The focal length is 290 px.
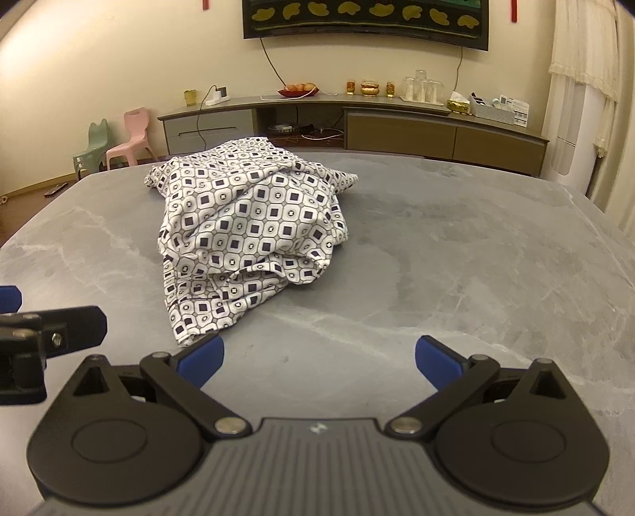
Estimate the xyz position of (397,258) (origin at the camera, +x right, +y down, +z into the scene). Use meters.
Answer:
(0.080, -0.011, 0.297)

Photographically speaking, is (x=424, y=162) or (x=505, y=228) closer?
(x=505, y=228)

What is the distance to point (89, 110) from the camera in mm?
1758

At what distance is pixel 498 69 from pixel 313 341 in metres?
2.016

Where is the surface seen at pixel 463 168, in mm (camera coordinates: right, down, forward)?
(285, -197, 511)

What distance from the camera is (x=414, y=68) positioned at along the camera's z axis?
4.662 ft

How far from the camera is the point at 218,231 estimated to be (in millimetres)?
231

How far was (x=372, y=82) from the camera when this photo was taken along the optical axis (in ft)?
4.979

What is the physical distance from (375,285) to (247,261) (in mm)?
116

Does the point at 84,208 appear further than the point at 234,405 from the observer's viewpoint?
Yes

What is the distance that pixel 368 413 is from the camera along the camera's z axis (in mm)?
175

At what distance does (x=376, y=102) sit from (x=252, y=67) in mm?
854

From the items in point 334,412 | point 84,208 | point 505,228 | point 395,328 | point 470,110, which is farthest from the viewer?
point 470,110

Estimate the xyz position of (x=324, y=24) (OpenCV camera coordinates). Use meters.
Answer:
(0.033, -1.383, 1.257)

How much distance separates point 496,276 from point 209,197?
0.286 metres

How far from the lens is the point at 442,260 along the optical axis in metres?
0.293

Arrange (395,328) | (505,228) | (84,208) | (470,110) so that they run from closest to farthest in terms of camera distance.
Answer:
(395,328)
(505,228)
(84,208)
(470,110)

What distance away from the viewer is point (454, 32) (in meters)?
1.147

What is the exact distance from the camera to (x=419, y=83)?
4.525 feet

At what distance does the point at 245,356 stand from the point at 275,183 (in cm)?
14.8

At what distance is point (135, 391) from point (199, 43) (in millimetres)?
2199

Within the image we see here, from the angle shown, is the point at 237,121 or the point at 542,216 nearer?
the point at 542,216

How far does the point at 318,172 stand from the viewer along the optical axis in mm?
307
